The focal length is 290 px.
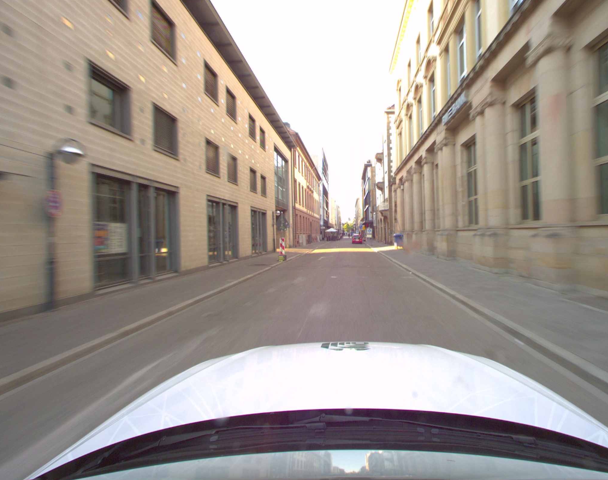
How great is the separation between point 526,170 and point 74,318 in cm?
1227

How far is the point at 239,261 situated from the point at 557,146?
611 inches

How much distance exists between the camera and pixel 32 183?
264 inches

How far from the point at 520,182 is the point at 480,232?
212 centimetres

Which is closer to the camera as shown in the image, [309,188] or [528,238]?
[528,238]

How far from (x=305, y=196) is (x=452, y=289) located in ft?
123

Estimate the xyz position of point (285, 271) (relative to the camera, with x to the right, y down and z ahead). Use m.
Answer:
(-0.73, 1.38, 13.40)

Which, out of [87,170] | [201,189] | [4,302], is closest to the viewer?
[4,302]

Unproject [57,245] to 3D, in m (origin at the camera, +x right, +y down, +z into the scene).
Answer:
(-5.29, 0.11, 7.14)

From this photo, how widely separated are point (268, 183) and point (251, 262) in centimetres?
916

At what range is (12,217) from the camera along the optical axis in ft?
20.9

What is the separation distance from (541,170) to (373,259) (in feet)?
38.7

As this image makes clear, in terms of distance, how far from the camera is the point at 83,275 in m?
7.88

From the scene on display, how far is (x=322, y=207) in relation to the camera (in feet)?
231

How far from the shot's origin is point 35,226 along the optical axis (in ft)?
22.3

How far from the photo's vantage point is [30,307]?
670 centimetres

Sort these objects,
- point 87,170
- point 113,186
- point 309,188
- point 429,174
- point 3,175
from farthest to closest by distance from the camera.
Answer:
point 309,188 > point 429,174 > point 113,186 > point 87,170 > point 3,175

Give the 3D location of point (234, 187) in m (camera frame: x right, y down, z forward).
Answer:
(-3.84, -2.98, 17.18)

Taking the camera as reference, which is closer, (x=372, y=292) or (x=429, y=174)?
(x=372, y=292)

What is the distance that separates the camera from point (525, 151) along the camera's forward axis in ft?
27.5

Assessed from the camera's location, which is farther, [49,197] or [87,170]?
[87,170]

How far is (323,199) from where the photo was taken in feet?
242

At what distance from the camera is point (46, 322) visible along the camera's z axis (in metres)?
6.19
